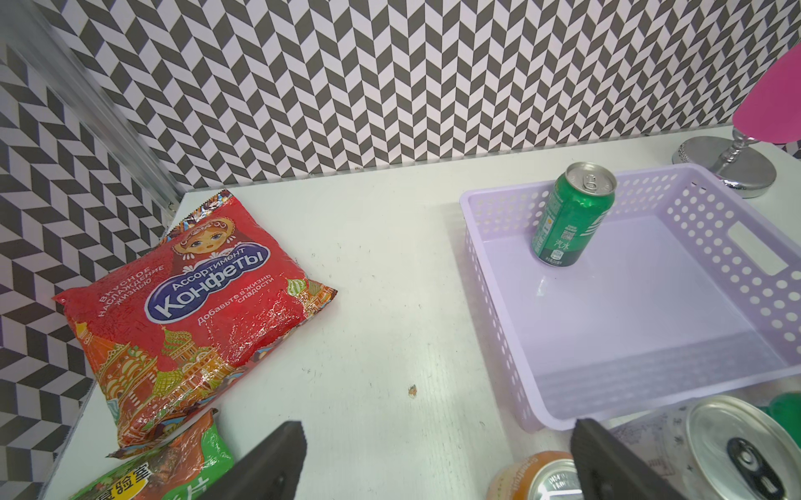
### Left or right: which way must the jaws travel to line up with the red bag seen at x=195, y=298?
Left

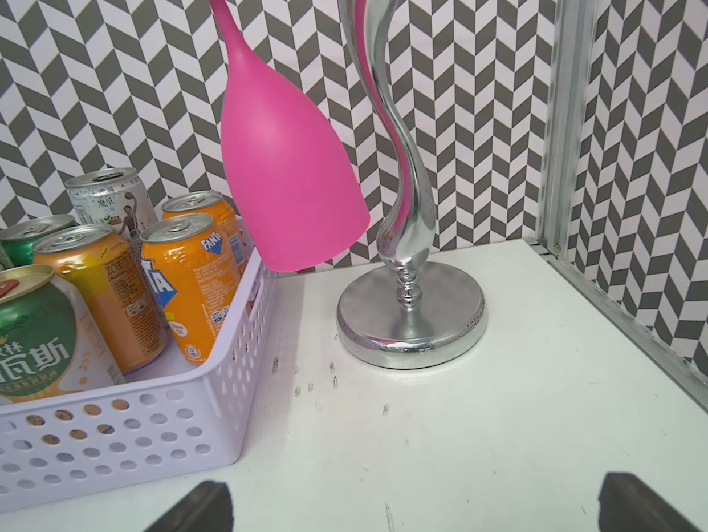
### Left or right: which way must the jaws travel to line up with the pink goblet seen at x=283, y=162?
Left

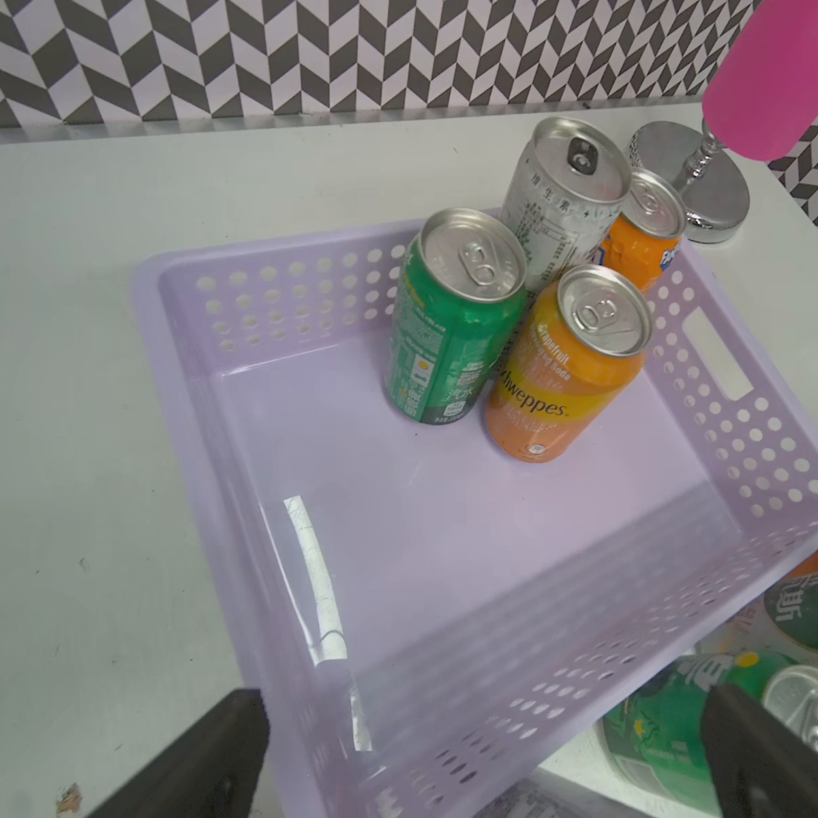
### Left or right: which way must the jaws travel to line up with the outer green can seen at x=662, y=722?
Right

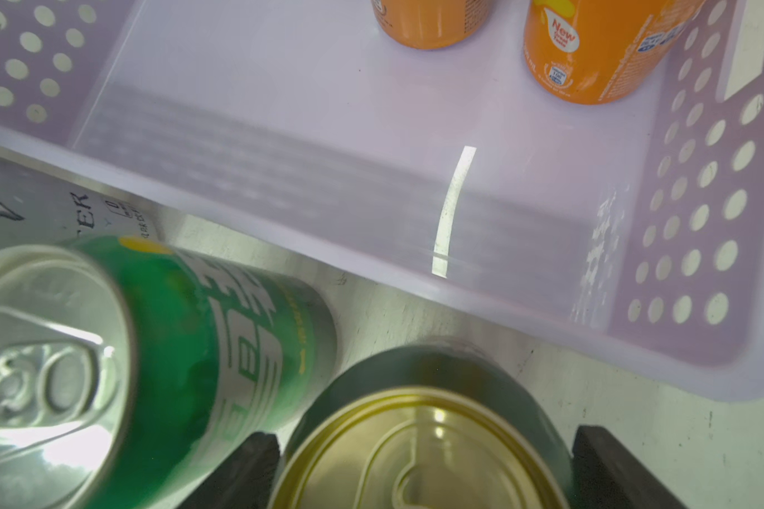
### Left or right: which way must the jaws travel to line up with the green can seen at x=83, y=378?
Left

